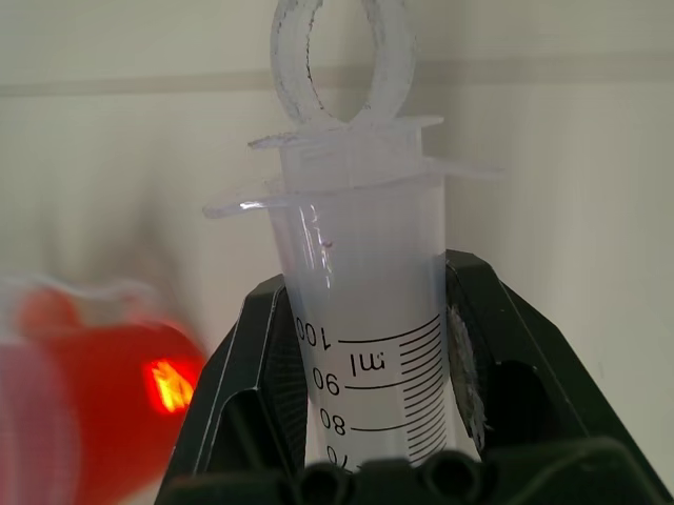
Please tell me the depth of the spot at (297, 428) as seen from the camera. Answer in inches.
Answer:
Looks like 2.9 inches.
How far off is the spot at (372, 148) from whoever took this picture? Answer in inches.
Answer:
Close to 2.8 inches.
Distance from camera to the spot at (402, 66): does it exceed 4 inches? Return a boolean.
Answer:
false
